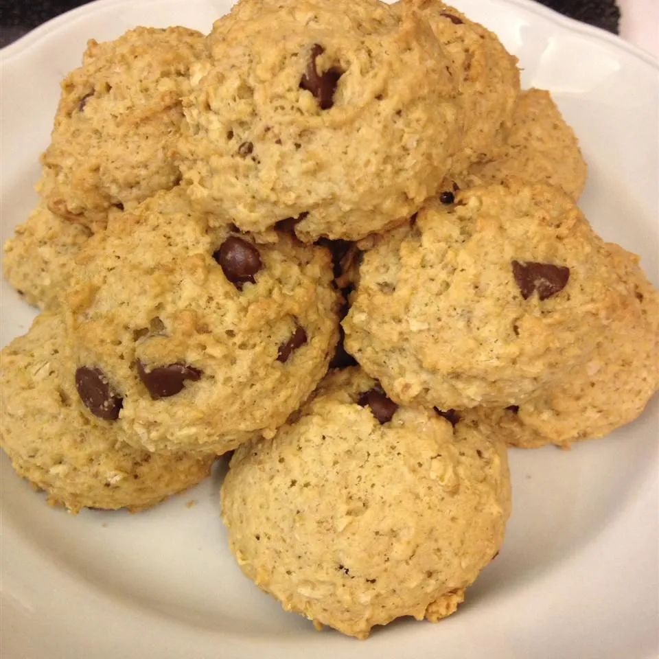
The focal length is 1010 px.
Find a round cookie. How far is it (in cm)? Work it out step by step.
Pixel: (366, 508)
Endpoints: (224, 514), (508, 502)
Size in the image = √((508 - 224)² + (514 - 502)²) = 284 px
Physical size ≈ 5.5 cm
Depth = focal length · physical size / size in the image = 1010 · 5.5 / 284 = 19.6 cm
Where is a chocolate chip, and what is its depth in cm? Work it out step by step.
Pixel: (320, 80)
Endpoints: (314, 44), (327, 109)
Size in the image = √((327 - 314)² + (109 - 44)²) = 66 px
Physical size ≈ 1.1 cm
Depth = focal length · physical size / size in the image = 1010 · 1.1 / 66 = 16.8 cm
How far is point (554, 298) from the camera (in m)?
0.185
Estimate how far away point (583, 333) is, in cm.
18.6
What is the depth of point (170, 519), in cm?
22.1
